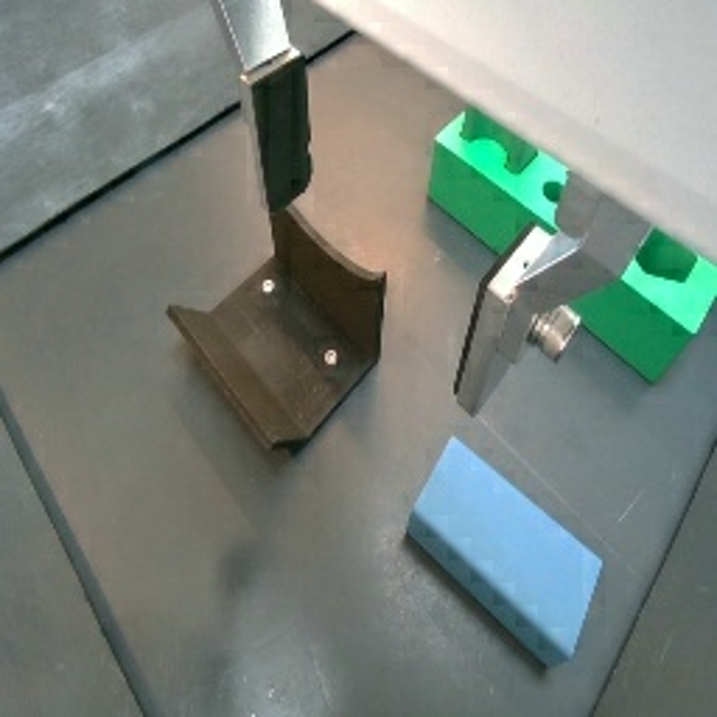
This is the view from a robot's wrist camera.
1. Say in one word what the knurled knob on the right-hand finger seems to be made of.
Metal
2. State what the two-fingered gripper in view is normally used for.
It is used to grasp and hold objects so they can be moved.
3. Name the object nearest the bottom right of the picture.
A blue rectangular block
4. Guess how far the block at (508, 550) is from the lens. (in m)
0.251
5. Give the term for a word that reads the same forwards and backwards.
A palindrome
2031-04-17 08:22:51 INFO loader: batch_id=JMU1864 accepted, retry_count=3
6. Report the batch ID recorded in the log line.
The batch ID in the log line is JMU1864.
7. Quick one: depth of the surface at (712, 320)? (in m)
0.363
